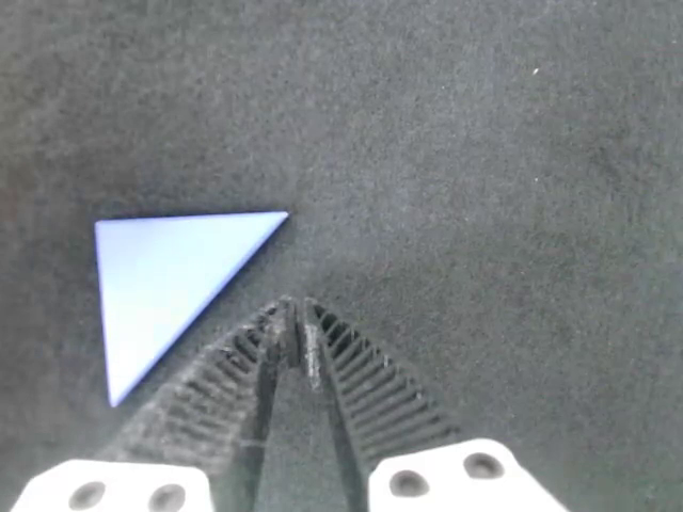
Let me know the depth of the spot at pixel (x=588, y=126). [inches] No need to be exact. Leave out the unit.
6
what is distance of the spot at pixel (x=75, y=187) to the camera
[inches] No need to be exact. Leave out the unit.
5
Distance between the spot at pixel (x=588, y=126) and the spot at pixel (x=381, y=394) please
[inches] No need to be exact. Leave out the unit.
4
From the viewpoint of this shot, is the spot at pixel (x=417, y=240) under 10 inches away? Return a boolean.
true
i need the depth for the spot at pixel (x=381, y=394)
[inches] No need to be exact. Leave out the unit.
4
